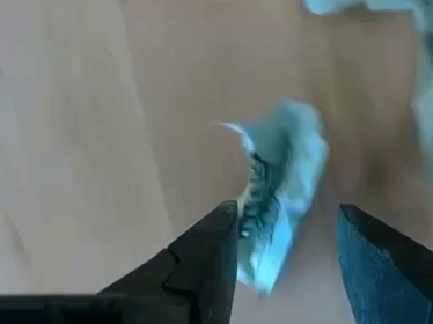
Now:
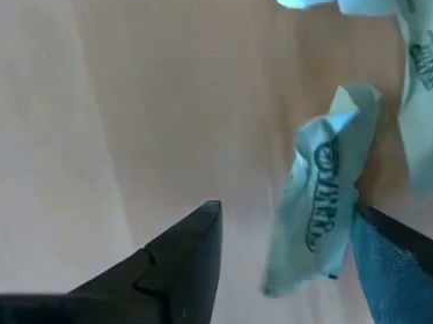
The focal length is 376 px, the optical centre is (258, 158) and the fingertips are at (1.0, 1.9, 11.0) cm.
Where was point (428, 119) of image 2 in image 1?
out of view
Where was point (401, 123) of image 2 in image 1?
[417, 107]
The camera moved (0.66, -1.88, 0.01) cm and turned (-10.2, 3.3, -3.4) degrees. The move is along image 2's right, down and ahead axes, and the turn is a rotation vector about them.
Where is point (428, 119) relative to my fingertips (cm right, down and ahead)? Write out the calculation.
Match in image 1: out of view, so can't triangulate
Estimated depth ≈ 9.1 cm
Right of the camera = (x - centre x) * depth / focal length = (428 - 258) * 9.1 / 376 = 4.1 cm
Down from the camera = (y - centre y) * depth / focal length = (119 - 158) * 9.1 / 376 = -0.9 cm
From the fingertips = (right, down, depth) - fingertips = (4.1, -0.9, 9.1) - (1.0, 1.9, 11.0) = (3.1, -2.8, -1.9) cm
Would closing now pinch that exact spot? no
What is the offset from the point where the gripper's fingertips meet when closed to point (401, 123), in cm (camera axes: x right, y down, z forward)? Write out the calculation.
Match in image 1: (417, 107)
Lens distortion: small
Without the rotation = (417, 107) rotated by (10.2, -3.3, 3.4) degrees = (402, 48)
Disparity in y = 48 - 123 = -75 px
Pixels from centre = 48 - 158 = -110 px
Depth = (focal length * move down - pixels from centre * move ahead) / disparity = (376 * (-1.88) - (-110) * 0.01) / (-75) = (-706.88 - (-1.1)) / (-75) = -705.78 / (-75) = 9.4 cm
Right of the camera = (x - centre x) * depth / focal length = (401 - 258) * 9.4 / 376 = 3.6 cm
Down from the camera = (y - centre y) * depth / focal length = (123 - 158) * 9.4 / 376 = -0.9 cm
From the fingertips = (right, down, depth) - fingertips = (3.6, -0.9, 9.4) - (1.0, 1.9, 11.0) = (2.6, -2.8, -1.6) cm
Would closing now pinch that exact spot? no
